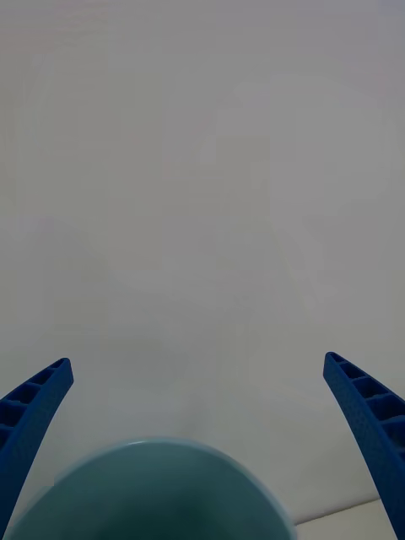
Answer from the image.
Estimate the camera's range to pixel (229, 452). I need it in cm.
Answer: 33.0 cm
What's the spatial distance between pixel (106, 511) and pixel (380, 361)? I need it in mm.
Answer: 288 mm
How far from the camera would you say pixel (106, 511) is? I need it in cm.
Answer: 23.8 cm
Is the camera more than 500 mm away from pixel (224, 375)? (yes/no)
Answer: no
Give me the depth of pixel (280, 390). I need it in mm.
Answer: 319 mm
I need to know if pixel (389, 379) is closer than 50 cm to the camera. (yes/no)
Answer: yes
